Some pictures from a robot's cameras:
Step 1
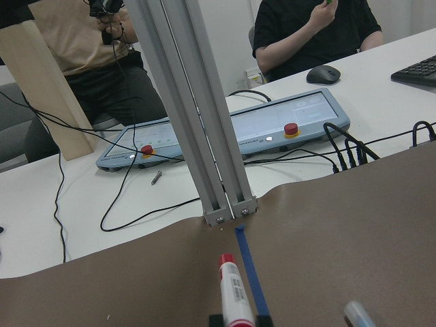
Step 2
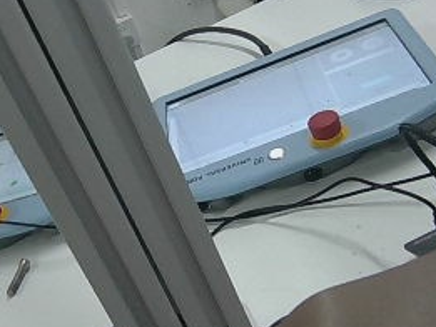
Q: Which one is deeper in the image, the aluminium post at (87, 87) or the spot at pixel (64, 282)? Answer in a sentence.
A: Between the spot at pixel (64, 282) and the aluminium post at (87, 87), the greater distance from the camera belongs to the spot at pixel (64, 282).
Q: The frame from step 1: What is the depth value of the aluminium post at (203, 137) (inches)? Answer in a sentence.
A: Looking through the camera, the aluminium post at (203, 137) is about 13.5 inches away.
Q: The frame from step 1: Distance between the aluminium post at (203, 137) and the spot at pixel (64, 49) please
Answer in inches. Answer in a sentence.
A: The vector from the aluminium post at (203, 137) to the spot at pixel (64, 49) has a length of 48.5 inches.
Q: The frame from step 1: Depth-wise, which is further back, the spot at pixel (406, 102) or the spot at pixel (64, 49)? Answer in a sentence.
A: From the camera's viewpoint, the farther of the spot at pixel (406, 102) and the spot at pixel (64, 49) is the spot at pixel (64, 49).
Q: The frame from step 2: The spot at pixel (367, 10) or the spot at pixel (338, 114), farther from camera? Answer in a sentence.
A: Comparing the spot at pixel (367, 10) with the spot at pixel (338, 114), the object at greater depth is the spot at pixel (367, 10).
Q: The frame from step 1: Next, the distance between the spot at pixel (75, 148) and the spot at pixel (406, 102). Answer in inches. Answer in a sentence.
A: The real-world distance between the spot at pixel (75, 148) and the spot at pixel (406, 102) is approximately 36.4 inches.
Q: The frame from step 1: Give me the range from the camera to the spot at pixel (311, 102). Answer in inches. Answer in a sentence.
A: Measured from the camera, the spot at pixel (311, 102) is 31.3 inches away.
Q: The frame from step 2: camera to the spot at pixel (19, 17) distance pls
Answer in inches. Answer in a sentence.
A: The distance between the lens and the spot at pixel (19, 17) is 11.8 inches.
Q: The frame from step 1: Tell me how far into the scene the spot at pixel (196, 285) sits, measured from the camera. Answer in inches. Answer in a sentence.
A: From the lens, the spot at pixel (196, 285) is about 13.5 inches away.
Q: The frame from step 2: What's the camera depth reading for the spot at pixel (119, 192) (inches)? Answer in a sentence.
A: The spot at pixel (119, 192) has a depth from the camera of 13.7 inches.
